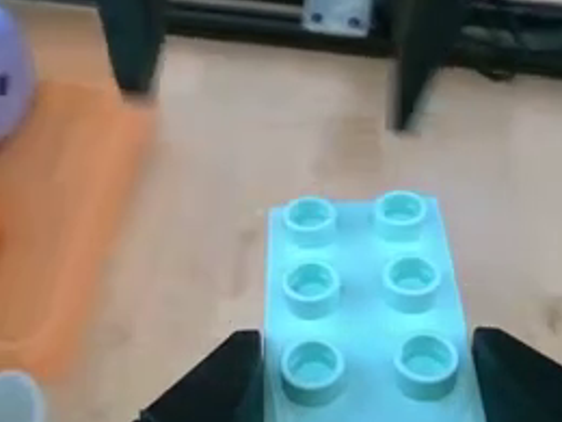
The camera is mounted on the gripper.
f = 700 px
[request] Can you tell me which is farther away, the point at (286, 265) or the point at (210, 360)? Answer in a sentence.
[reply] Of the pair the point at (286, 265) and the point at (210, 360), the one farther out is the point at (286, 265).
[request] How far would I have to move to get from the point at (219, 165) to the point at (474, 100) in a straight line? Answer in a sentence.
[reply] The 3D distance between the point at (219, 165) and the point at (474, 100) comes to 0.207 m.
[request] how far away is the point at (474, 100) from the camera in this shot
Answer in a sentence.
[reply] The image puts the point at (474, 100) at a depth of 0.545 m.
